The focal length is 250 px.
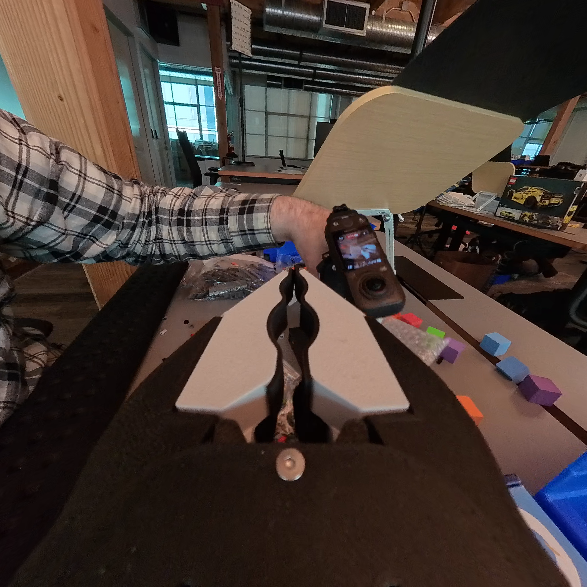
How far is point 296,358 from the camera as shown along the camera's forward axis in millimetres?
356

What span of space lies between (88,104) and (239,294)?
0.617m

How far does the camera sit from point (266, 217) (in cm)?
32.1

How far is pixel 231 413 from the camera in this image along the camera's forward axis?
0.208ft

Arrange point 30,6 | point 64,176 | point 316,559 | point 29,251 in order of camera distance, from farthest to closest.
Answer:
point 30,6, point 29,251, point 64,176, point 316,559

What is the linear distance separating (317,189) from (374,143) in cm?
9.9

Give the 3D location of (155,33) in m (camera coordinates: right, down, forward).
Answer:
(-2.532, -4.765, 4.508)

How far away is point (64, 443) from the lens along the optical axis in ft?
0.714

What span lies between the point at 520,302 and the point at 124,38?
236.27 inches

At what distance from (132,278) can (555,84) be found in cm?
68.5

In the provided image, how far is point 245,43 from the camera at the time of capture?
2254 millimetres

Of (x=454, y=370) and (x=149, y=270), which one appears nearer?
(x=454, y=370)

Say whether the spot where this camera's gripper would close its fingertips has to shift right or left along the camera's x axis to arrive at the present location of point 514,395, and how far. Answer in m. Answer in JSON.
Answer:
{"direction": "right", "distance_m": 0.288}

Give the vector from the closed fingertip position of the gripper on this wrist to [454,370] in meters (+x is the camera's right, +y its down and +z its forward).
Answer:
(0.230, 0.125, 0.201)

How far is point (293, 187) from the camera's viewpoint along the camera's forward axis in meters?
1.889

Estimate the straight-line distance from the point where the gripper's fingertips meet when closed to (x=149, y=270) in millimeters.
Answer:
477

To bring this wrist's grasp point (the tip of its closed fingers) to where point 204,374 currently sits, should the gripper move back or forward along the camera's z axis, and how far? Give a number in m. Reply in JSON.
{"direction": "back", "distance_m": 0.080}

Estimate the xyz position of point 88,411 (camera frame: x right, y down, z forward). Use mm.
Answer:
(-204, 117, 245)

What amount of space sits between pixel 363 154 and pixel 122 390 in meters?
0.419

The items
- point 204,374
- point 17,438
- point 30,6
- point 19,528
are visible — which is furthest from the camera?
point 30,6

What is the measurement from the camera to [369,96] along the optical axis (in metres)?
0.253

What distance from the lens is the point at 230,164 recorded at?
2540 mm

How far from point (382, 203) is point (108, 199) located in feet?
1.521

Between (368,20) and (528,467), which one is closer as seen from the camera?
(528,467)

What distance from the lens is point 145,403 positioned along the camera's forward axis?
6.4 centimetres

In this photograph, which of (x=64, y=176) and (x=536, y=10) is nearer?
(x=536, y=10)

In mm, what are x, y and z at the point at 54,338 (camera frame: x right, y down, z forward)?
(-1327, 252, 1366)
